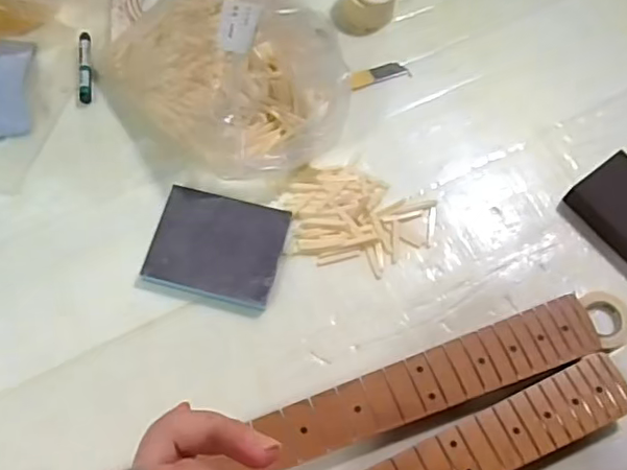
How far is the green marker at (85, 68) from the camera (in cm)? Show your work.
Edge pixels: (86, 32), (85, 105)
Actual span parallel to the image plane: about 7.8 cm
Span in the image = sqrt((86 - 85)^2 + (105 - 32)^2) = 73 px
Focal length: about 600 px
Depth = focal length * actual span / span in the image = 600 * 7.8 / 73 = 64.1 cm
